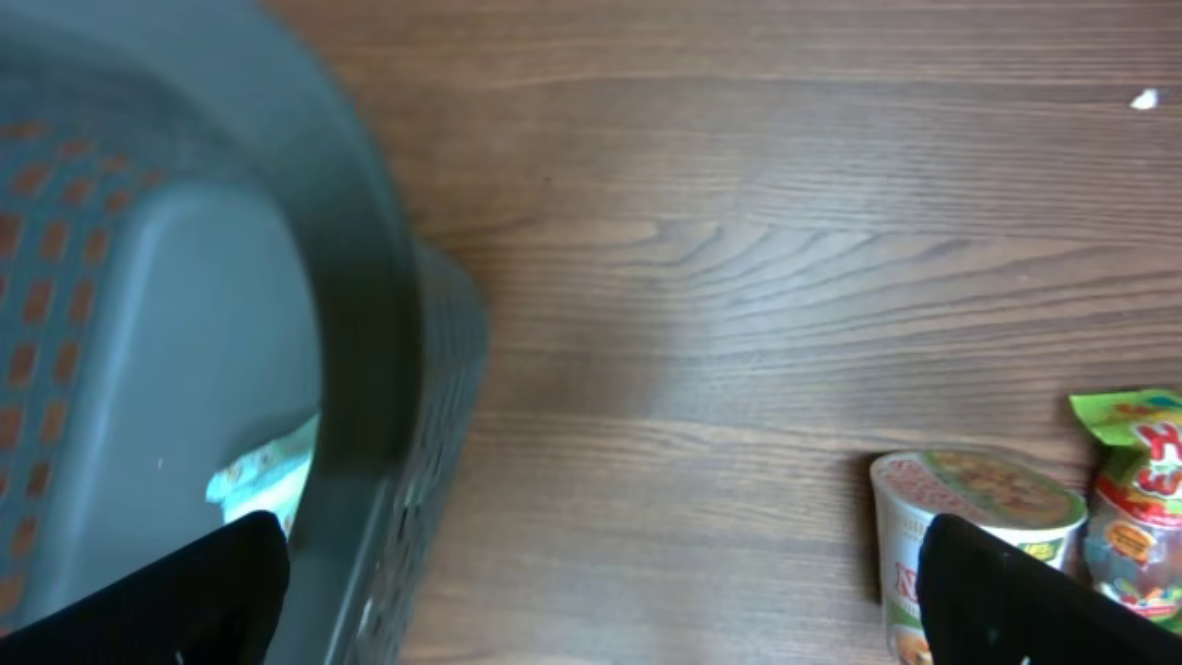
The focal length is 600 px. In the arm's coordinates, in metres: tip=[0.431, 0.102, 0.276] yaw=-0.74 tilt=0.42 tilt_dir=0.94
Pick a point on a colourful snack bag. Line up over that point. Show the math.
Colourful snack bag: pixel (1131, 418)
Going straight down, the gripper lands at: (614, 369)
Offset right in the picture ≈ 0.294 m
Offset up in the picture ≈ -0.021 m
Picture right, in the arm's axes = (cos(yaw), sin(yaw)) = (cos(-0.74), sin(-0.74)) = (0.738, -0.674)
Picture up, in the arm's axes = (-sin(yaw), cos(yaw)) = (0.674, 0.738)
Move = offset right * picture right + offset up * picture up = 0.294 * (0.738, -0.674) + (-0.021) * (0.674, 0.738) = (0.203, -0.214) m
Goal = tip + move = (0.431, 0.102) + (0.203, -0.214) = (0.634, -0.112) m
Length of the move = sqrt(0.203^2 + (-0.214)^2) = 0.295 m
Lined up already (within 0.02 m)? 0.295 >= 0.02, so no
